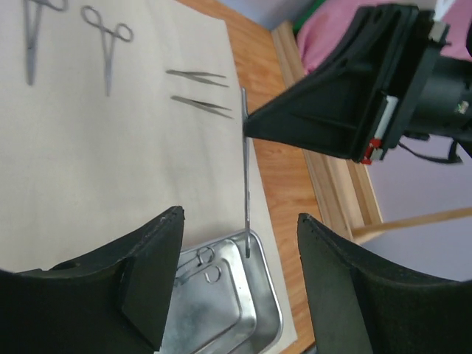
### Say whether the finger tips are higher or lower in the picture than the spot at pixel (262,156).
lower

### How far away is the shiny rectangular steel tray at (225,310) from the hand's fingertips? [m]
0.296

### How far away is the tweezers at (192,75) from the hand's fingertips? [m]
0.392

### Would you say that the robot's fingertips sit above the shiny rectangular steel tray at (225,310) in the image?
yes

